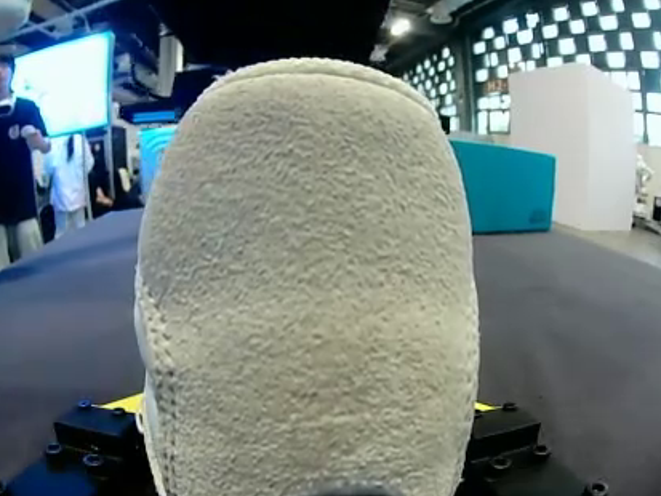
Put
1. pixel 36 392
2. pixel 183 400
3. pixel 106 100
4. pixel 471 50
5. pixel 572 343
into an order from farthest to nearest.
pixel 471 50
pixel 106 100
pixel 572 343
pixel 36 392
pixel 183 400

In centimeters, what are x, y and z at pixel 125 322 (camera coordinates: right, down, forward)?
(-15.3, 5.5, 21.5)

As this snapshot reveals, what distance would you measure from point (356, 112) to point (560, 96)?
18.474 ft

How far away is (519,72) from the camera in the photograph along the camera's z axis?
4.436m

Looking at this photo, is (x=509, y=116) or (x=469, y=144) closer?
(x=469, y=144)

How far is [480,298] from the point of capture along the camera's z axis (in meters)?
0.265

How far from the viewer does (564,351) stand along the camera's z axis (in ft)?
0.578

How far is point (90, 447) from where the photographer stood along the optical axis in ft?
0.178

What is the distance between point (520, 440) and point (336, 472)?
5.4cm

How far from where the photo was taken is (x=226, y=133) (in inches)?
2.00

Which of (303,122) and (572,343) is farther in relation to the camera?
(572,343)

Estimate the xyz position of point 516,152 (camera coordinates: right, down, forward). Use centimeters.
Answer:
(30.3, -15.6, 47.3)

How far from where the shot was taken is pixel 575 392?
0.447 feet

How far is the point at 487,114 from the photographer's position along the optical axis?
5399mm

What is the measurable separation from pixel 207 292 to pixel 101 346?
195mm

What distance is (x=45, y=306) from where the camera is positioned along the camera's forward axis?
0.228 metres

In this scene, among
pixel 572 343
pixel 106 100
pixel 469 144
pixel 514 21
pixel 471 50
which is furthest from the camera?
pixel 471 50

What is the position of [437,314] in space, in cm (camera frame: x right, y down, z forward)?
(1.8, 1.1, 5.3)

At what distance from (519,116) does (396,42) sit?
290.0cm

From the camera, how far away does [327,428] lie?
43 millimetres

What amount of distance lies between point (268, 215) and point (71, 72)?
7.702 ft

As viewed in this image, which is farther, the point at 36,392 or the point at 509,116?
the point at 509,116

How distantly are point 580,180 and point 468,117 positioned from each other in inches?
104.21
